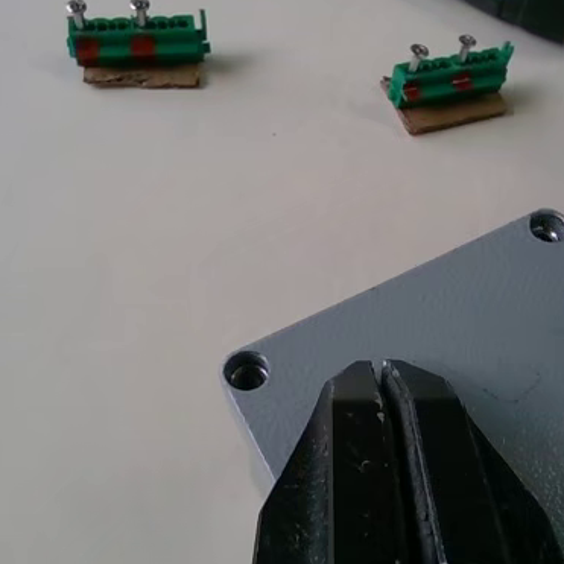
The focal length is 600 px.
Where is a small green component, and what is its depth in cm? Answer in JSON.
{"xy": [449, 79], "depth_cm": 20.9}
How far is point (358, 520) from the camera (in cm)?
6.2
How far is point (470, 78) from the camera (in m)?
0.212
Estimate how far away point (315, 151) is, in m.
0.205
